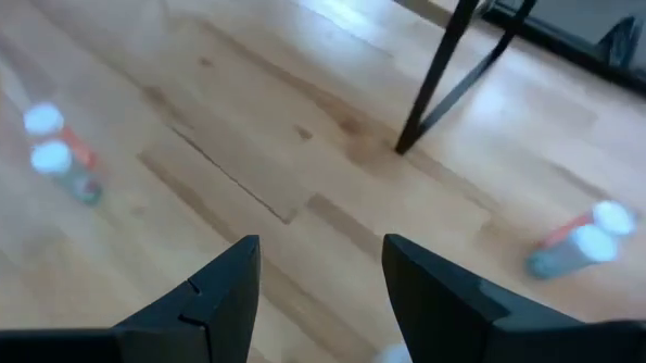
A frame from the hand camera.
Left or right: which way must the jaws travel to line up with the bottle at x=53, y=162?
Left
Hey, is the matt white plastic cap at x=613, y=217 within 310 millimetres of your fingertips right now?
Yes
Depth reading at the bottle at x=53, y=162?
260 millimetres
